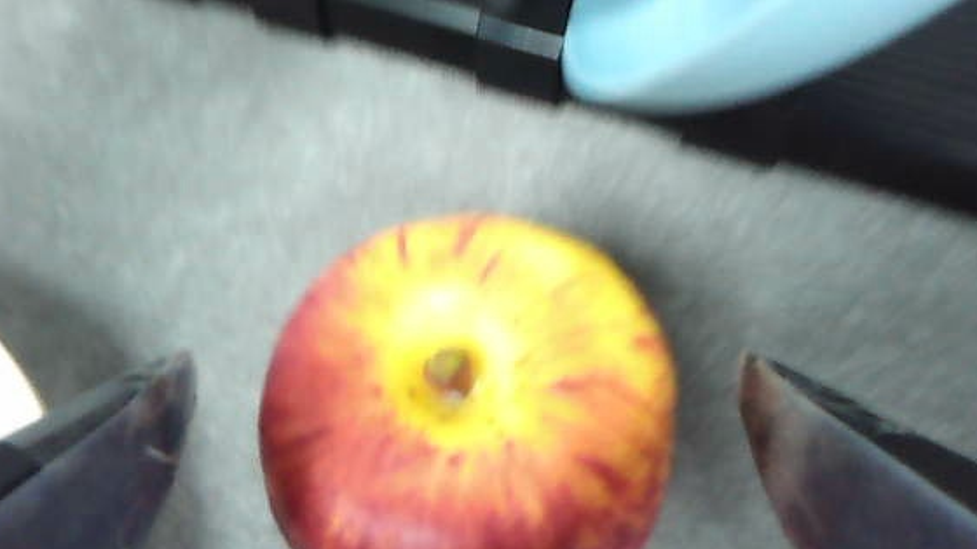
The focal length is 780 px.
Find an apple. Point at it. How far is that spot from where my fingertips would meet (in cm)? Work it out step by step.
Where the fingertips would meet: pixel (472, 370), depth ~ 13.4 cm
Apple: pixel (468, 413), depth ~ 11.7 cm
Forward = object depth - fingertip depth = 11.7 - 13.4 = -1.7 cm
Right of the fingertips ~ -0.1 cm
Down from the fingertips ~ 0.3 cm
Distance = sqrt(forward**2 + right**2 + down**2) = sqrt((-1.7)**2 + (-0.1)**2 + 0.3**2) = 1.7 cm
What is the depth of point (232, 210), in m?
0.208
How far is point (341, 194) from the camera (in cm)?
20.7
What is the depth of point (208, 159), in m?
0.215
